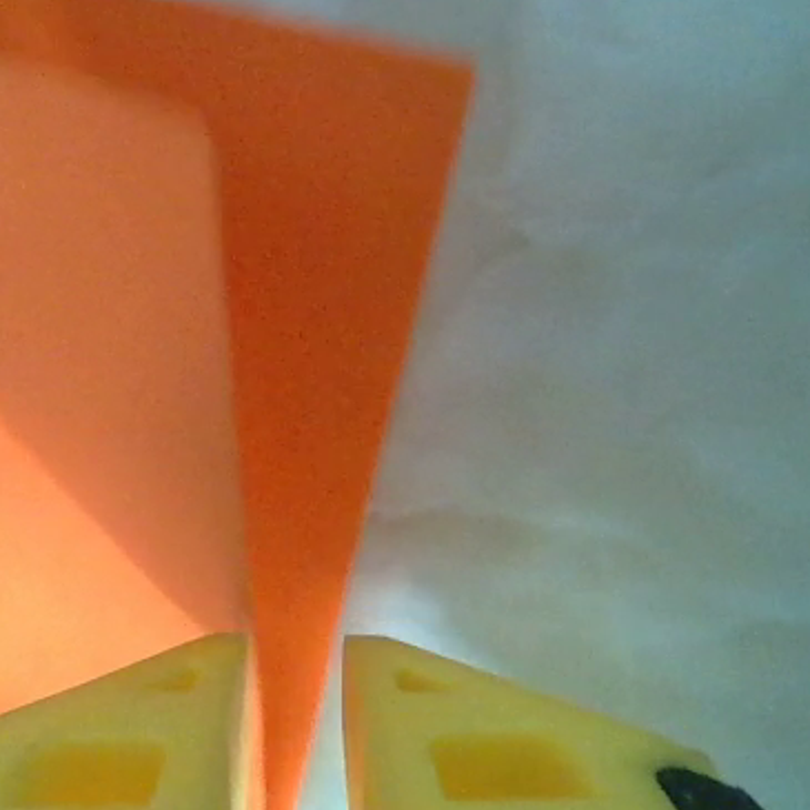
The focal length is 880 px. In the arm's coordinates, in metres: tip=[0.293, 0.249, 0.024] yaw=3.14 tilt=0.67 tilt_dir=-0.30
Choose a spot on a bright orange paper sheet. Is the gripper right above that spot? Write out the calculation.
Bright orange paper sheet: pixel (123, 218)
Where the gripper would land: (373, 616)
Gap right in the picture ~ -0.034 m
Gap up in the picture ~ 0.046 m
Picture right, in the arm's axes = (cos(yaw), sin(yaw)) = (cos(3.14), sin(3.14)) = (-1.000, 0.002)
Picture up, in the arm's axes = (-sin(yaw), cos(yaw)) = (-0.002, -1.000)
Move = gap right * picture right + gap up * picture up = -0.034 * (-1.000, 0.002) + 0.046 * (-0.002, -1.000) = (0.034, -0.046) m
Goal = tip + move = (0.293, 0.249) + (0.034, -0.046) = (0.327, 0.203) m
Length of the move = sqrt(0.034**2 + (-0.046)**2) = 0.057 m
Lined up (within 0.02 m)? 0.057 >= 0.02, so no
